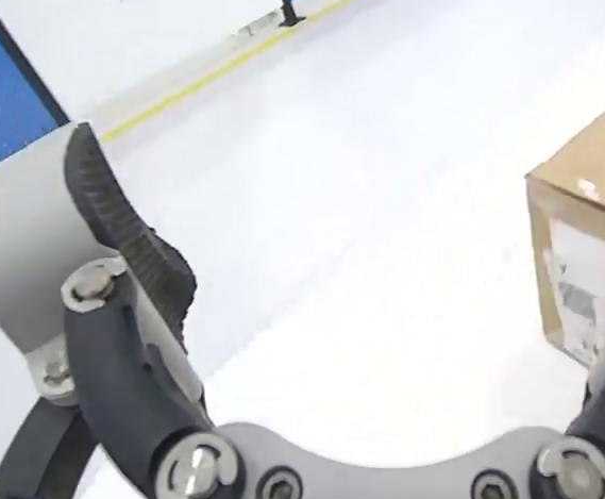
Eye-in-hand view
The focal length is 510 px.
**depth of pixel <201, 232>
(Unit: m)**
~1.804 m

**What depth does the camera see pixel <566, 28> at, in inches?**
~76.4 in

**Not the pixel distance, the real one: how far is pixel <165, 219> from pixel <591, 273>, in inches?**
~70.2 in

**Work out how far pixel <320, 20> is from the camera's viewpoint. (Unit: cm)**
~298.7 cm

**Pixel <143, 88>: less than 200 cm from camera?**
No

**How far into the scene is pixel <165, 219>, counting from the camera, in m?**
~1.939 m

